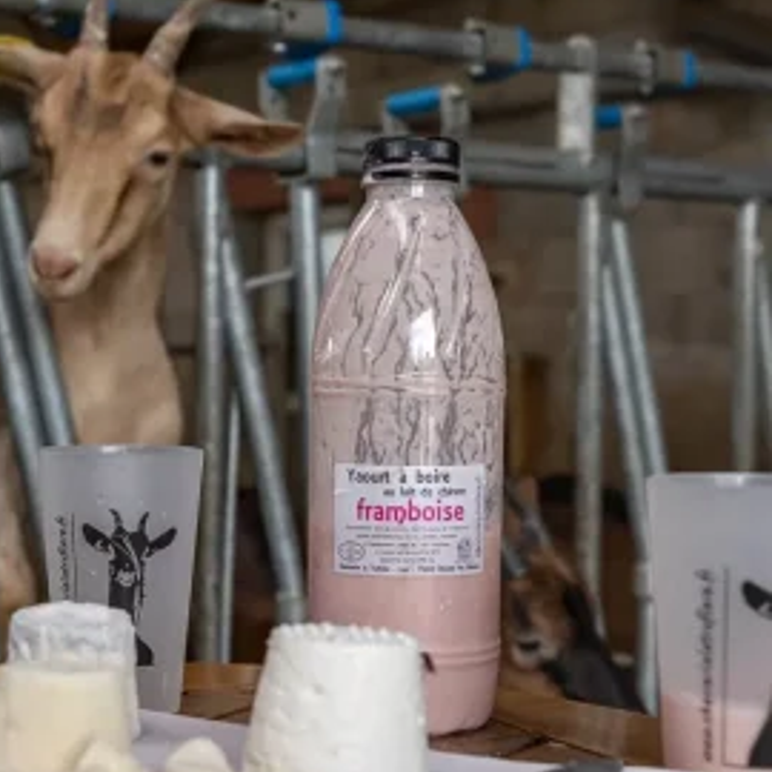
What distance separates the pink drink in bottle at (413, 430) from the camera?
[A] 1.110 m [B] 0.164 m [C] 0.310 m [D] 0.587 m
[A]
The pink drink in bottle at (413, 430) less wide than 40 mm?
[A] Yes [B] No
[B]
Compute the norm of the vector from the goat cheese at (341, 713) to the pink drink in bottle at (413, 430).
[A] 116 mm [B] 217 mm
[B]
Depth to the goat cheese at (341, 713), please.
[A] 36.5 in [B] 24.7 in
[A]
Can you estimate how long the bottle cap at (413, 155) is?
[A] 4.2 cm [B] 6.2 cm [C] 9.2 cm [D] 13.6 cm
[A]
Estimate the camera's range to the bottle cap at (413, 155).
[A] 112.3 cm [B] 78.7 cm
[A]
